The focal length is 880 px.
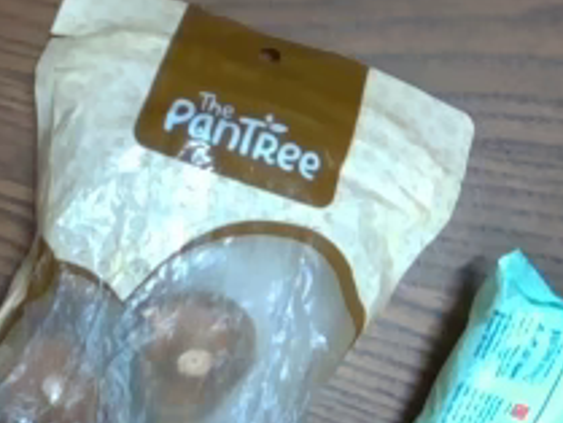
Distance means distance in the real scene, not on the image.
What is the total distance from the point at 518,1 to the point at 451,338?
0.127 m

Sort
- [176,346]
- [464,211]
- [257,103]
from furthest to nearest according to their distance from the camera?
[464,211], [257,103], [176,346]

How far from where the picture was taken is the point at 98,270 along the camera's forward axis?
0.911 feet

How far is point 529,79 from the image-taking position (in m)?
0.349

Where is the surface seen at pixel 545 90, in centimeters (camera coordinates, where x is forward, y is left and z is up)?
(34.9, -9.3, 4.3)

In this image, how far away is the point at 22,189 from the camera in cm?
30.8

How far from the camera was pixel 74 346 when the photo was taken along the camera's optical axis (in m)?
0.271

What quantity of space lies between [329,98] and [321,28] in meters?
0.037

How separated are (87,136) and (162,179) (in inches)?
1.15

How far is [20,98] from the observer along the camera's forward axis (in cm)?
31.2

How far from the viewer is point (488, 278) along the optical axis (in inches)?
12.40

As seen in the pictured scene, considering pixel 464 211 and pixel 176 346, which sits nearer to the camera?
pixel 176 346

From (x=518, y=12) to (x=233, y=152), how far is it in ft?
0.422

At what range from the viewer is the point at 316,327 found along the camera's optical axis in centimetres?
29.0

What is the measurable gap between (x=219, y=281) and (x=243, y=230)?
0.060ft

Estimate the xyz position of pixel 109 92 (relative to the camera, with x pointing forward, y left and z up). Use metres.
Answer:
(0.294, 0.058, 0.040)

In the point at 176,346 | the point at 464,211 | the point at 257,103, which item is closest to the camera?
the point at 176,346

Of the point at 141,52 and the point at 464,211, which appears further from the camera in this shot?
the point at 464,211

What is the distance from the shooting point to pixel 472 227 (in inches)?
13.26

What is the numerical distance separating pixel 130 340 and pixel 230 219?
51mm

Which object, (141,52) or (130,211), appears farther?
(141,52)

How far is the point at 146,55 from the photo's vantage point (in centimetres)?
30.5

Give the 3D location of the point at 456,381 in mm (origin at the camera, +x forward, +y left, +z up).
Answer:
(304, -56, -57)
